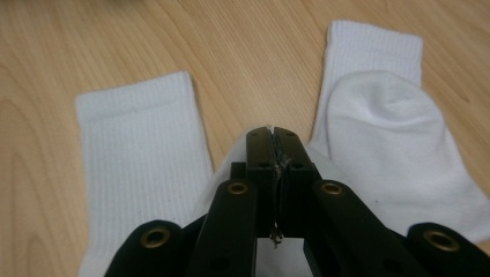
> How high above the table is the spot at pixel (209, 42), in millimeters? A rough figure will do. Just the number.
0
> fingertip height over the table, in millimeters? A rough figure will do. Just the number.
41
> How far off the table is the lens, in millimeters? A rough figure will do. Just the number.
147
